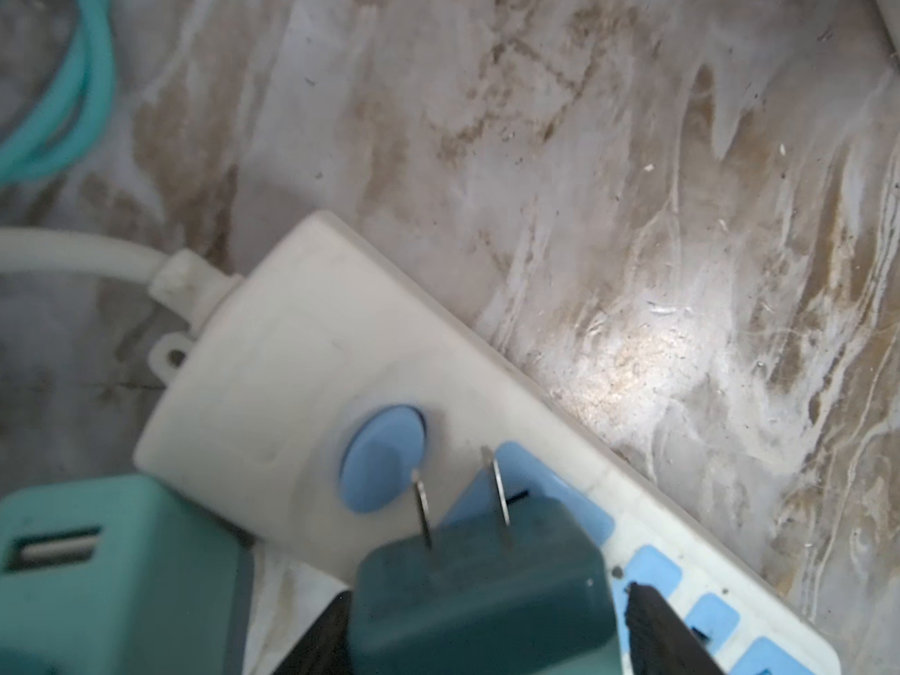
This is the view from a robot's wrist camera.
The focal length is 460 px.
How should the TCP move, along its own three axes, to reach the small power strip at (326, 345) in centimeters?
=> left: 2.9 / up: 5.4 / forward: 0.7
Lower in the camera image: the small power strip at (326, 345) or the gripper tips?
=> the gripper tips
